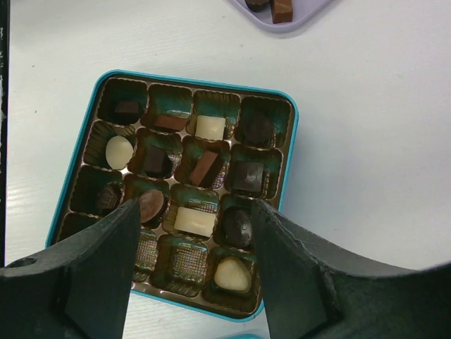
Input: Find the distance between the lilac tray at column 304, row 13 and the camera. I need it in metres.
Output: 0.324 m.
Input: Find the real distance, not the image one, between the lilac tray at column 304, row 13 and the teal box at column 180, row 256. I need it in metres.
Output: 0.281 m.
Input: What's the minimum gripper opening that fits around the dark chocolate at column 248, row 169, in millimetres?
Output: 26 mm.
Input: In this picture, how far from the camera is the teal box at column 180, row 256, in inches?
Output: 10.7 in.
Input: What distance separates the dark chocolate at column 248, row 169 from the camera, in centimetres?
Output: 26.1 cm.
